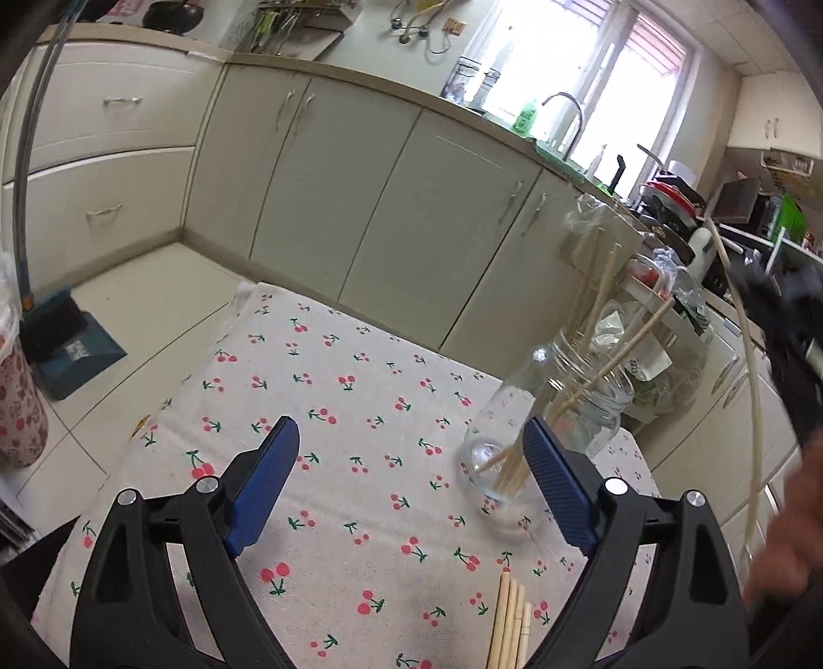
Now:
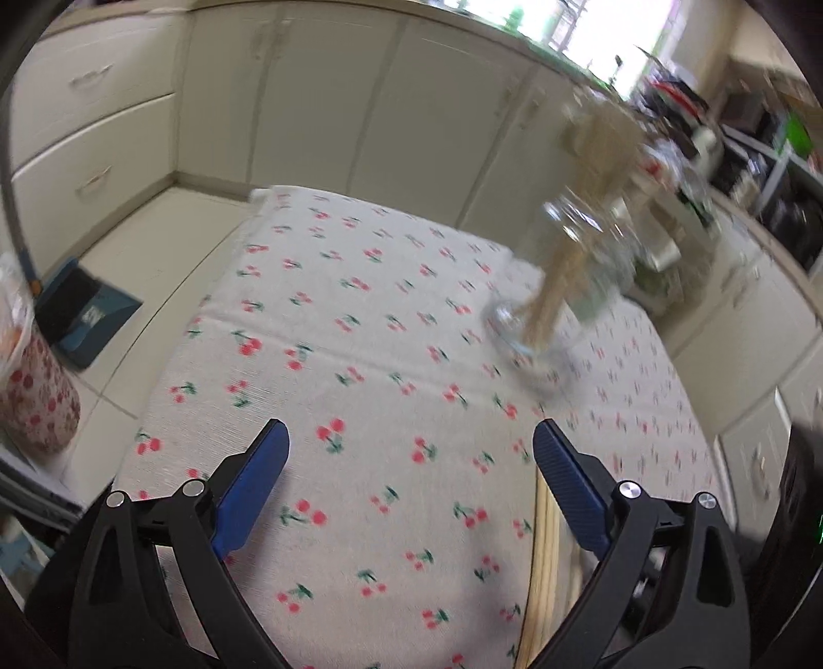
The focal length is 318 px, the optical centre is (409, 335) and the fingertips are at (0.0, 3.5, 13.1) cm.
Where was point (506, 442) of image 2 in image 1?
[463, 595]
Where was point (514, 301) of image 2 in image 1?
[492, 440]
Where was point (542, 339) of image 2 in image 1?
[516, 486]
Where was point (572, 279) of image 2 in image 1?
[557, 419]
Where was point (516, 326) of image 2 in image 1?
[490, 472]
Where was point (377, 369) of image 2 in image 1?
[333, 516]
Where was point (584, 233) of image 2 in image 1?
[572, 381]
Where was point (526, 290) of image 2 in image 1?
[508, 427]
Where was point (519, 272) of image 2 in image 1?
[503, 407]
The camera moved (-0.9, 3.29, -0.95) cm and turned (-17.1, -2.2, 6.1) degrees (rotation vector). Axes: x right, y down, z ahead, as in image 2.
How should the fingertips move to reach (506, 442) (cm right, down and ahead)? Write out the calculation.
In image 1: (463, 595)
Lens distortion: too large to triangulate
Depth by eye ≈ 17.5 cm
Right of the camera ≈ 5.8 cm
Down from the camera ≈ 6.4 cm
From the fingertips = (right, down, depth) - fingertips = (5.8, 6.4, 17.5) - (0.0, 3.5, 13.1) = (5.8, 2.9, 4.4) cm
Between the fingers? no
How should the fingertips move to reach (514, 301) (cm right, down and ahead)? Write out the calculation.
In image 1: (492, 440)
Lens distortion: too large to triangulate
Depth by eye ≈ 22.8 cm
Right of the camera ≈ 7.9 cm
Down from the camera ≈ -2.5 cm
From the fingertips = (right, down, depth) - fingertips = (7.9, -2.5, 22.8) - (0.0, 3.5, 13.1) = (7.9, -6.0, 9.7) cm
Between the fingers? no
